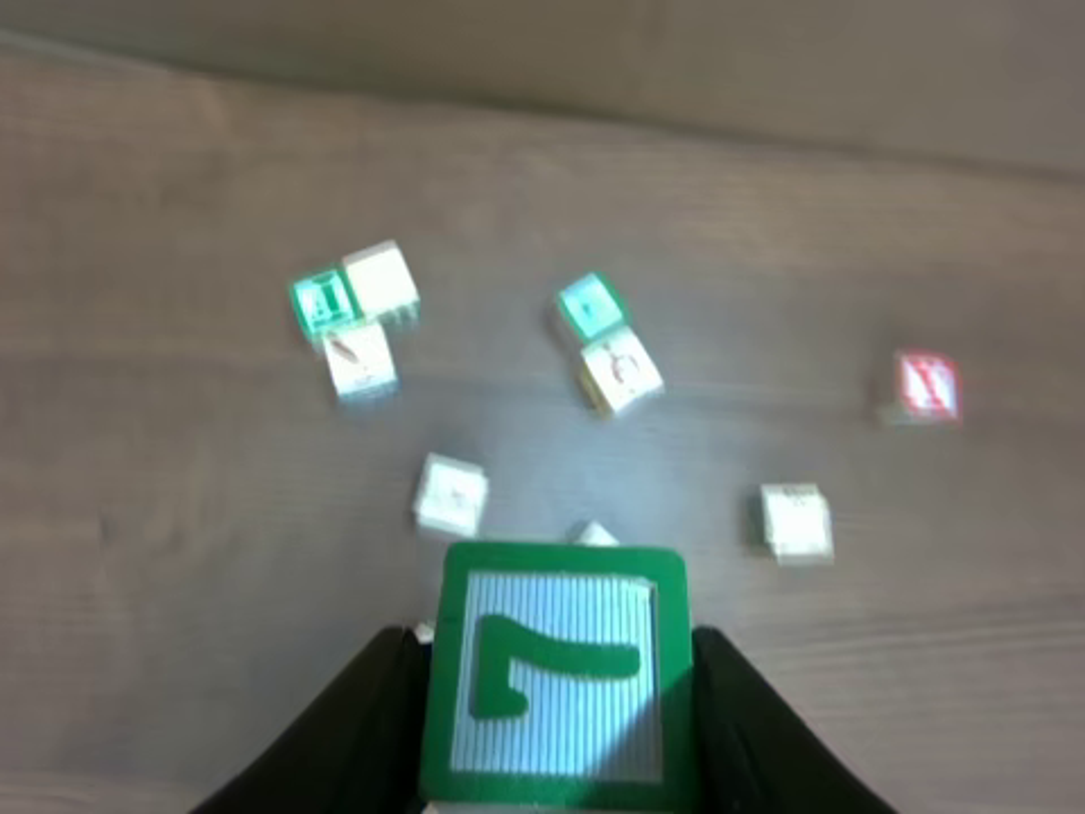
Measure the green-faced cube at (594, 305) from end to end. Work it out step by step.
Physical size: about 3.5 cm
Edge pixels: (560, 325), (618, 293)
Size in the image = sqrt((618 - 560)^2 + (325 - 293)^2) = 66 px
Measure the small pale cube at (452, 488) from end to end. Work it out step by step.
Physical size: about 3.5 cm
Edge pixels: (442, 531), (460, 461)
Size in the image = sqrt((460 - 442)^2 + (531 - 461)^2) = 72 px
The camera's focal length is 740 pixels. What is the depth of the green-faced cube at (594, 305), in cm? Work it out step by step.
Distance = focal length * physical size / size in the image = 740 * 3.5 / 66 = 39.2 cm
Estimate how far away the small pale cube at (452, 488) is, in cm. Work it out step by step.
Distance = focal length * physical size / size in the image = 740 * 3.5 / 72 = 36.0 cm
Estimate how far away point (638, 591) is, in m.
0.086
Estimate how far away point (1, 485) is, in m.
0.369
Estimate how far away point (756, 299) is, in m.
0.425
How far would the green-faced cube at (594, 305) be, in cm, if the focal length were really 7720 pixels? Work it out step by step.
Distance = focal length * physical size / size in the image = 7720 * 3.5 / 66 = 409.4 cm
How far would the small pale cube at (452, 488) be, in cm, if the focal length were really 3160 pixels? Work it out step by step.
Distance = focal length * physical size / size in the image = 3160 * 3.5 / 72 = 153.6 cm
